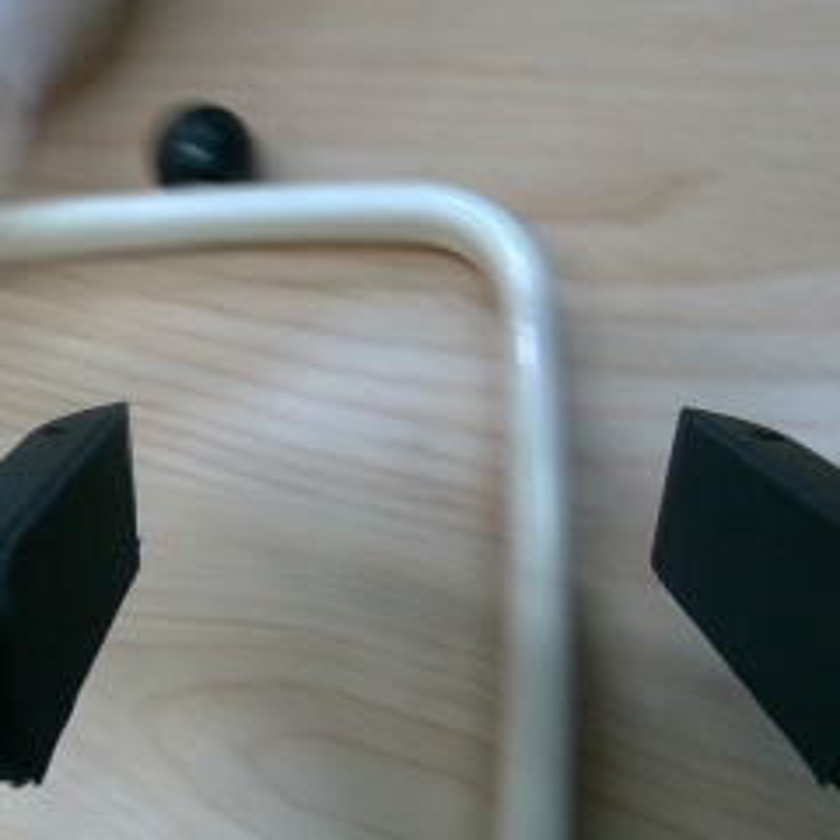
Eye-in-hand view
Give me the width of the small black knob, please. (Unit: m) The small black knob: about 0.022 meters.
